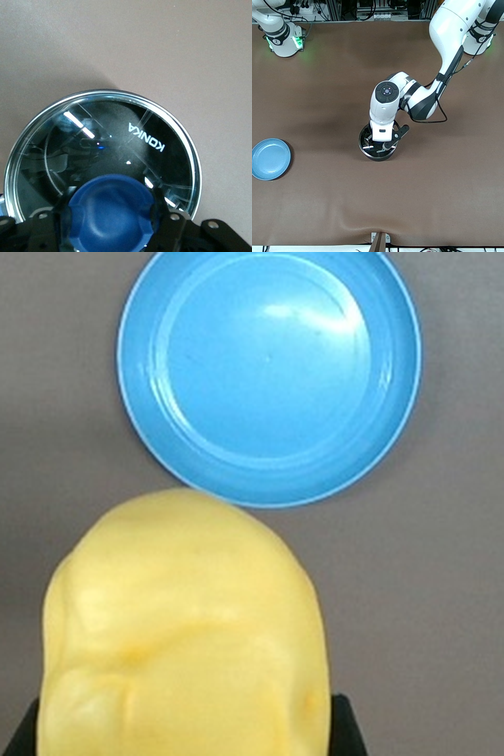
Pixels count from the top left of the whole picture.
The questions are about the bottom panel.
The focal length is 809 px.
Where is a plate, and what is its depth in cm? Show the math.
Position in the image: (271, 355)
Endpoints: (117, 355), (421, 355)
Apparent span = 421 - 117 = 304 px
Real span ~ 20.1 cm
Depth = focal length * real span / apparent span = 809 * 20.1 / 304 = 53.5 cm
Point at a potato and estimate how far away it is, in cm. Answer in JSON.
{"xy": [180, 711], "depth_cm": 12.1}
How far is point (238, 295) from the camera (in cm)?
54.0
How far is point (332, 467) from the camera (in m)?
0.544
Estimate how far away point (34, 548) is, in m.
0.576
